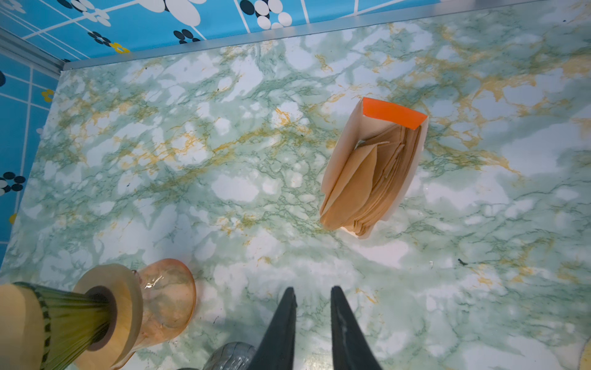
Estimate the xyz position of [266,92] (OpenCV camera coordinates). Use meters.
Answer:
(-0.077, -0.135, 0.339)

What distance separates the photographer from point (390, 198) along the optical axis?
0.601 feet

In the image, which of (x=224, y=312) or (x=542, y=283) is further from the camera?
(x=224, y=312)

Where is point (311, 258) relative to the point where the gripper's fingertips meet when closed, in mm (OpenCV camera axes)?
(0, 47, 178)

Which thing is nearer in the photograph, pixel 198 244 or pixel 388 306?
pixel 388 306

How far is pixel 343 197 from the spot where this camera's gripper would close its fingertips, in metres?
0.115

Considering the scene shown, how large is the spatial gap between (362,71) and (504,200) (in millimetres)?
232

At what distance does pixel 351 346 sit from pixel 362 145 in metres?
0.162

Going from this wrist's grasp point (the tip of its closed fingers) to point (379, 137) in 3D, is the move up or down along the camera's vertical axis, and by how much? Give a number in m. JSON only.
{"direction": "up", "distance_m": 0.087}

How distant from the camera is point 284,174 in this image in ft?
0.999

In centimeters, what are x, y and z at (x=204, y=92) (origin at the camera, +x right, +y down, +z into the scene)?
(-19.7, -14.9, 37.5)

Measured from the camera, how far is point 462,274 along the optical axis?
22.7cm

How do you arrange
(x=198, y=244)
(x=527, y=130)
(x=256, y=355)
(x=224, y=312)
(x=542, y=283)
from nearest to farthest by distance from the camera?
(x=256, y=355) < (x=542, y=283) < (x=527, y=130) < (x=224, y=312) < (x=198, y=244)

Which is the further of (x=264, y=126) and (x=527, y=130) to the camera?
(x=264, y=126)

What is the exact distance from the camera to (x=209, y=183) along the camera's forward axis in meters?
0.337

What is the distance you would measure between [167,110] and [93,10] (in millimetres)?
233

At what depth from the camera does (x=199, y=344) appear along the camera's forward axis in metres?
0.292

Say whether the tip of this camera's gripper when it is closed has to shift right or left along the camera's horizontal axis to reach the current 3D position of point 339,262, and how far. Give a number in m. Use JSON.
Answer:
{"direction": "right", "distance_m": 0.035}

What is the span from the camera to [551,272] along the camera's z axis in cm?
20.9

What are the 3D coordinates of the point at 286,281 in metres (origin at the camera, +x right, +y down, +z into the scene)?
(-0.035, 0.127, 0.276)

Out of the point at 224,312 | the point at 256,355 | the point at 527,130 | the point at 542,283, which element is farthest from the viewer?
the point at 224,312

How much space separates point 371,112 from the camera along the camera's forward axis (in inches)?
6.77

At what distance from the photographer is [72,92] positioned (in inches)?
19.05

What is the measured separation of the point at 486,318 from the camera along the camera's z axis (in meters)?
0.215

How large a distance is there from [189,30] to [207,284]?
450mm

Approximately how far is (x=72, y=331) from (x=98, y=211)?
30.0 cm

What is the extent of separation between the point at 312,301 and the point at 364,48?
340mm
